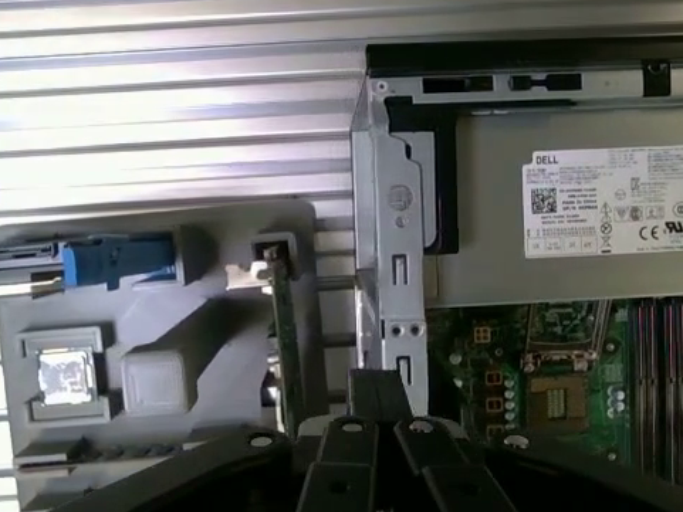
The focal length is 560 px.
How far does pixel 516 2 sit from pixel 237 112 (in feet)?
0.654

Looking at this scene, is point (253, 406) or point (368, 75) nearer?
point (368, 75)

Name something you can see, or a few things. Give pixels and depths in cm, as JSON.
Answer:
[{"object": "ram", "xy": [281, 343], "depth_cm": 30.4}, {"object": "white sticker", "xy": [621, 200], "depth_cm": 22.5}]

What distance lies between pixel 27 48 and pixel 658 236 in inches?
15.26

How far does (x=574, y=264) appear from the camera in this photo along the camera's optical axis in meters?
0.226

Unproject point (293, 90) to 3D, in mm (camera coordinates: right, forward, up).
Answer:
(-32, 370, 111)

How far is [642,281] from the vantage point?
22.8 cm

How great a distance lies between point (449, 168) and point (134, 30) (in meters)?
0.264

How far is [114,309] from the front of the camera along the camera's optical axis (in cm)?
37.2

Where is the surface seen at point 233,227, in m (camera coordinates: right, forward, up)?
(-0.072, 0.372, 0.019)

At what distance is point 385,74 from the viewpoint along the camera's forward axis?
8.14 inches

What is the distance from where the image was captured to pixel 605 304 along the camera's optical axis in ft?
1.149

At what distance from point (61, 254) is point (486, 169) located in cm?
17.3

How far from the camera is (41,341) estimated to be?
36.4cm

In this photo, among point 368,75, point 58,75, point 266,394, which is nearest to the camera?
point 368,75

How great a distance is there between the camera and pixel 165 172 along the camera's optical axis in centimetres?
37.3

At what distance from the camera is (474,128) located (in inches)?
8.68

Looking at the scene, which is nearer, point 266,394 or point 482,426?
point 266,394
